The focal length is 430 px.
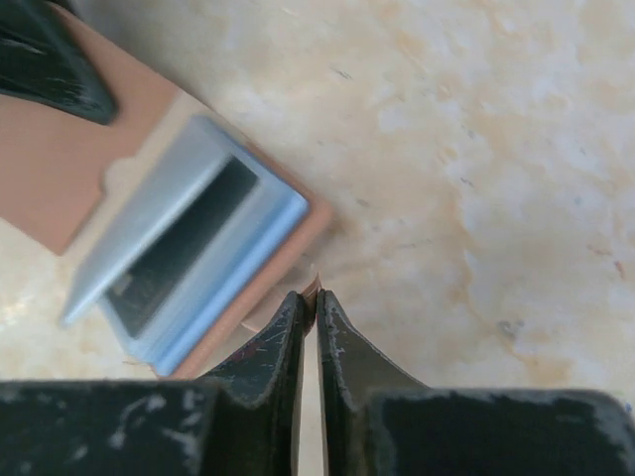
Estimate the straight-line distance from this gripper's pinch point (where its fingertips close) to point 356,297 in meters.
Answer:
0.056

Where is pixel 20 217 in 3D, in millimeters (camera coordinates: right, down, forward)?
(-139, -9, 200)

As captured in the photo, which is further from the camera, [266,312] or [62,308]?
[62,308]

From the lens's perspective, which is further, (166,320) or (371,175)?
(371,175)

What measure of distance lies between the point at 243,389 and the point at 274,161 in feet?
0.481

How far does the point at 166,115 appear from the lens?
20.6 cm

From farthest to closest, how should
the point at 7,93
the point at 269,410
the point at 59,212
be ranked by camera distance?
the point at 59,212 → the point at 7,93 → the point at 269,410

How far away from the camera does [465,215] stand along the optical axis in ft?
0.638

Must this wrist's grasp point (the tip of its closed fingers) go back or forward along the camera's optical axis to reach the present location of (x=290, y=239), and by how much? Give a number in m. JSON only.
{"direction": "forward", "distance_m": 0.031}

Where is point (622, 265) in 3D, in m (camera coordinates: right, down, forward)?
(0.135, 0.012, 0.186)

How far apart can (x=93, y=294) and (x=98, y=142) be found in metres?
0.071

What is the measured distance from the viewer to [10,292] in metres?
0.223

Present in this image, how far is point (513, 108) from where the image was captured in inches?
7.54

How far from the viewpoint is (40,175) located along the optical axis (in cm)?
19.3

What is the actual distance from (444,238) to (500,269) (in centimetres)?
2.9

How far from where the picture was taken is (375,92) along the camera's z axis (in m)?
0.199

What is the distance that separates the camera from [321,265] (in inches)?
7.97

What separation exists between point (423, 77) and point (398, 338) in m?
0.121

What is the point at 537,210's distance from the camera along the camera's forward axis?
190mm

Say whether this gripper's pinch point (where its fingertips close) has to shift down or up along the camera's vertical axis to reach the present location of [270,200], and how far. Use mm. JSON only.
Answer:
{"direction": "up", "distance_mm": 37}

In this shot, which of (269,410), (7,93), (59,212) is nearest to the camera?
(269,410)

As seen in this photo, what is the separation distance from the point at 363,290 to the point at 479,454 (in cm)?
17.1

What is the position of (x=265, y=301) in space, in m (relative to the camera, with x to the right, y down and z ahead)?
(-0.023, 0.029, 0.192)

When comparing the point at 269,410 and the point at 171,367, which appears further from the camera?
the point at 171,367

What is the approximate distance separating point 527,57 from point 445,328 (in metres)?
0.128

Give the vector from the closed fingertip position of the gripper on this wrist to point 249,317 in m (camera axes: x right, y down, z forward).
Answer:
(-0.029, 0.014, 0.043)

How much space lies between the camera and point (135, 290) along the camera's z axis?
184mm
